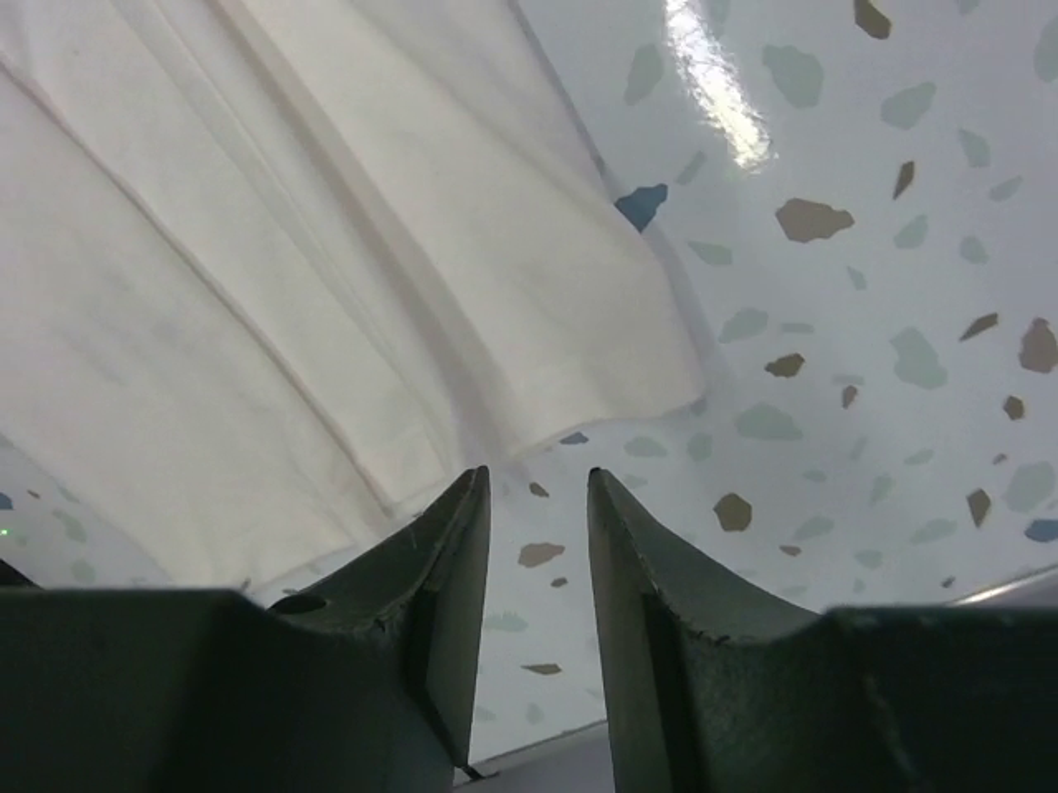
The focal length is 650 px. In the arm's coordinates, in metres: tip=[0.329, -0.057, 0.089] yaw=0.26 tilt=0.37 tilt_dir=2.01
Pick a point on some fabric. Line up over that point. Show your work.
Fabric: at (309, 288)
Where the gripper would land: (555, 340)
Offset right in the picture ≈ -0.084 m
Offset up in the picture ≈ 0.016 m
Picture right, in the arm's axes = (cos(yaw), sin(yaw)) = (cos(0.26), sin(0.26)) = (0.966, 0.257)
Picture up, in the arm's axes = (-sin(yaw), cos(yaw)) = (-0.257, 0.966)
Move = offset right × picture right + offset up × picture up = -0.084 × (0.966, 0.257) + 0.016 × (-0.257, 0.966) = (-0.085, -0.006) m
Goal = tip + move = (0.329, -0.057) + (-0.085, -0.006) = (0.244, -0.063) m
Length of the move = √((-0.085)² + (-0.006)²) = 0.085 m
Lined up before the move (within 0.02 m)? 0.085 ≥ 0.02, so no
